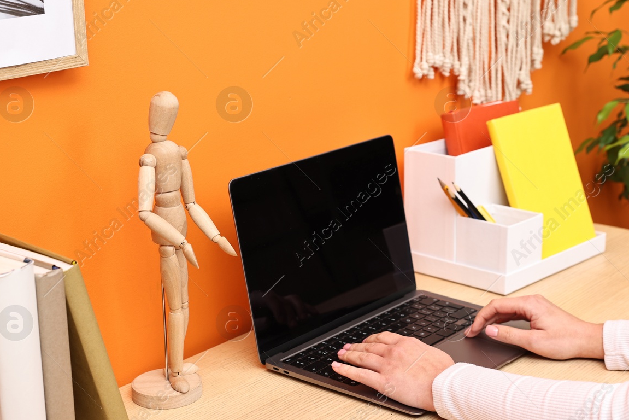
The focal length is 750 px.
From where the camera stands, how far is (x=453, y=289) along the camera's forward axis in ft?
4.38

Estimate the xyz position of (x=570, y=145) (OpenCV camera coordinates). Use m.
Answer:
(0.55, -0.14, 1.60)

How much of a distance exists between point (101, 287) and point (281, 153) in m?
0.38

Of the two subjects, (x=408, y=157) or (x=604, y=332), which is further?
(x=408, y=157)

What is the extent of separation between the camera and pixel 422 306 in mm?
1235

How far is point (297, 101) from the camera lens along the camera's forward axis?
49.6 inches

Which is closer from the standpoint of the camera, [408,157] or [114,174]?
[114,174]

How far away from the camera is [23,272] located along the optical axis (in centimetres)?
74

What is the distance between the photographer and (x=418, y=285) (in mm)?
1358

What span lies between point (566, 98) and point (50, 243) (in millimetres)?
1393

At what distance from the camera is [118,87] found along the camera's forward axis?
39.7 inches

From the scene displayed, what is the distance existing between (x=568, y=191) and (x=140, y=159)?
0.96m

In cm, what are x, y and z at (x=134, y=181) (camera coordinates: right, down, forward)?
(-25, -4, 105)

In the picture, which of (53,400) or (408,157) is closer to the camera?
(53,400)

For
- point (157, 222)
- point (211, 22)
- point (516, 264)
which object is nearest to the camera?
point (157, 222)

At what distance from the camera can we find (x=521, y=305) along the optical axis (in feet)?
3.58

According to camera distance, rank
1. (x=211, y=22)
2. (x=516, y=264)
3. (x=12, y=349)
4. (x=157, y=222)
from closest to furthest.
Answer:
(x=12, y=349) < (x=157, y=222) < (x=211, y=22) < (x=516, y=264)

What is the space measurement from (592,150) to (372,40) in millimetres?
928

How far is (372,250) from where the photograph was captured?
124 cm

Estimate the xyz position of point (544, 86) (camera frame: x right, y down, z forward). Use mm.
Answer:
(561, -302, 1813)

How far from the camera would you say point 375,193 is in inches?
49.6

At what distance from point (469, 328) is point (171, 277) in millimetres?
454

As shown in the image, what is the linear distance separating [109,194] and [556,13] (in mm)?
1185
